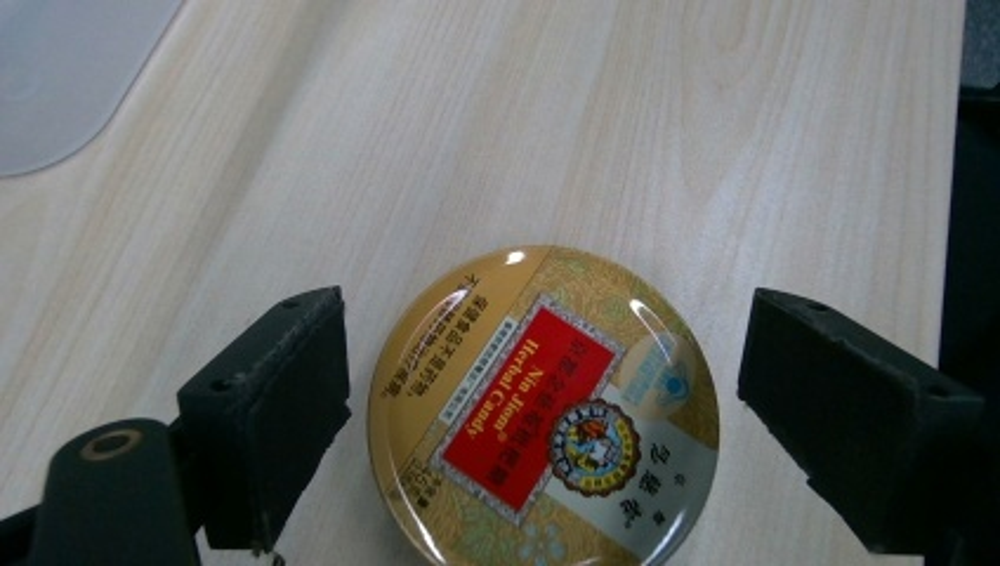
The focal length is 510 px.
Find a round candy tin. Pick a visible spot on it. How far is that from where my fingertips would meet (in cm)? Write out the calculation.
Where the fingertips would meet: pixel (546, 312), depth ≈ 11.2 cm
Round candy tin: pixel (543, 411), depth ≈ 10.1 cm
Forward = object depth − fingertip depth = 10.1 − 11.2 = -1.1 cm
Right of the fingertips ≈ -0.2 cm
Down from the fingertips ≈ 1.9 cm
Straight-line distance = √(forward² + right² + down²) = √((-1.1)² + (-0.2)² + 1.9²) = 2.2 cm
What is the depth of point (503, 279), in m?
0.11
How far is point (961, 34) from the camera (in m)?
0.16
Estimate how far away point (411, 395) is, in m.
0.10
